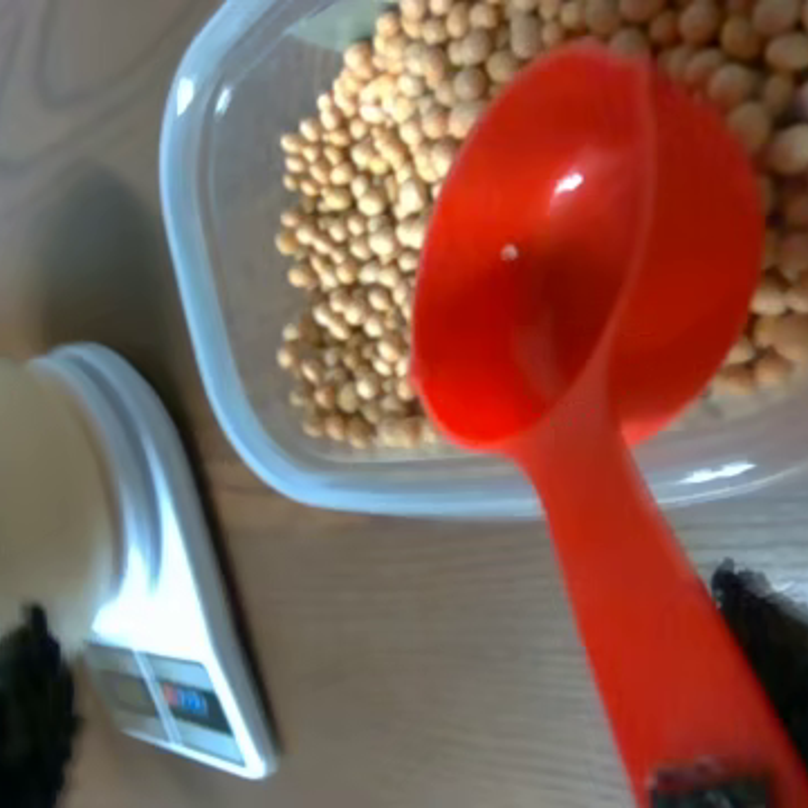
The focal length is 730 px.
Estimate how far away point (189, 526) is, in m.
0.33
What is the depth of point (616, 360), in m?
0.10
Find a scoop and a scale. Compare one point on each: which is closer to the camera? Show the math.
Scoop: pixel (557, 180), depth ≈ 12.8 cm
Scale: pixel (162, 658), depth ≈ 36.2 cm
Depths: 12.8 < 36.2
Closer to the camera: scoop
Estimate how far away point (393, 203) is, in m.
0.18
